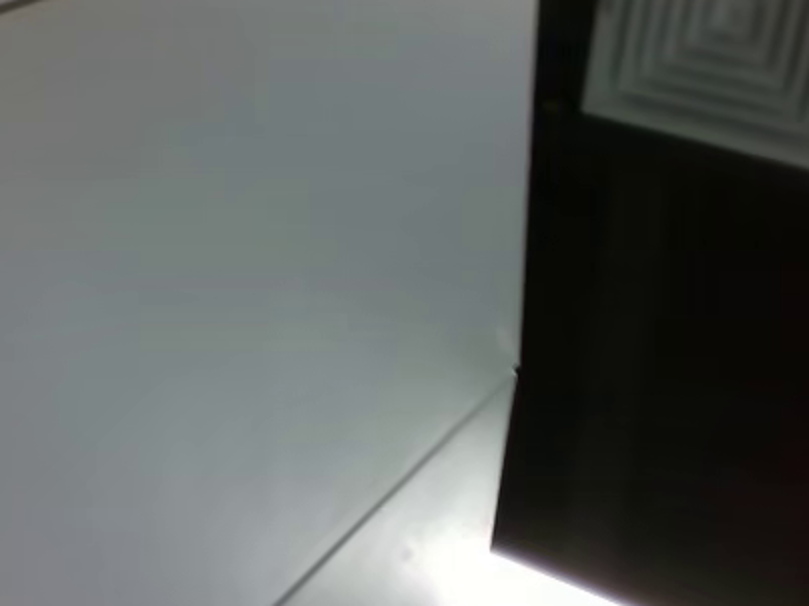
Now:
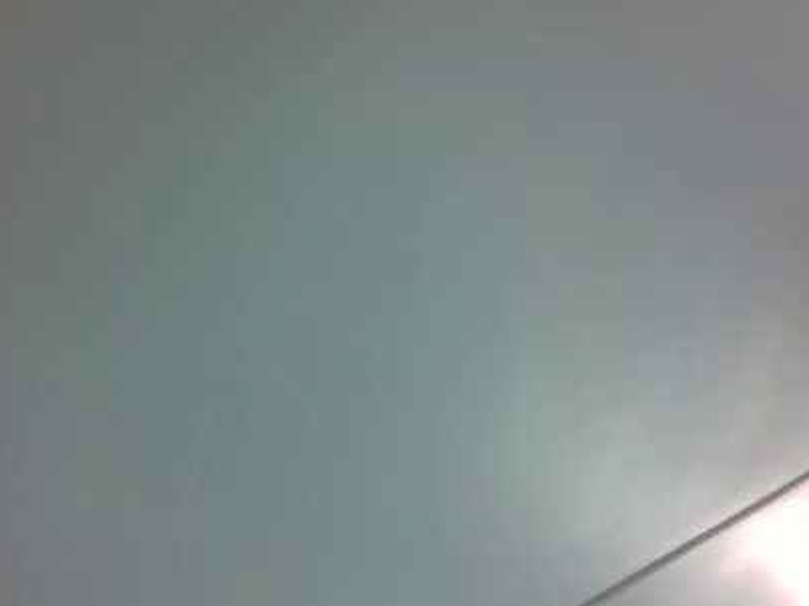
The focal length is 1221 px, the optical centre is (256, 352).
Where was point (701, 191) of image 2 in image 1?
[175, 330]
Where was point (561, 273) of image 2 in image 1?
[59, 429]
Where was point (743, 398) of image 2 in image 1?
[272, 489]
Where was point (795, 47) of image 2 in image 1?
[226, 196]
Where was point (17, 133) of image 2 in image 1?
out of view
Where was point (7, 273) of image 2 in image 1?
out of view
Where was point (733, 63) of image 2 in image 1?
[171, 221]
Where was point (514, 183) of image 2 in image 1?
out of view
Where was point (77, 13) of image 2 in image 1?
out of view
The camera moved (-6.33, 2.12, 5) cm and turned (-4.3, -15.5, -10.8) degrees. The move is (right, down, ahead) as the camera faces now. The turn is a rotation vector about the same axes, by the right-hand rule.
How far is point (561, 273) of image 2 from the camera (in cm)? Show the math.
Same point in image 1: (59, 429)
Lens distortion: small
Corrected for the turn = (59, 429) rotated by (4.3, 15.5, 10.8) degrees = (388, 330)
Disparity in x = 388 - 561 = -173 px
Pixels from centre = 388 - 256 = 132 px
Depth = (focal length * move right - pixels from centre * move ahead) / disparity = (1221 * (-6.33) - 132 * 5) / (-173) = (-7728.93 - 660) / (-173) = -8388.93 / (-173) = 48.5 cm
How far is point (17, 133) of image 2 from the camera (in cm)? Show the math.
Same point in image 1: out of view, so can't triangulate
Estimated depth ~ 32.5 cm
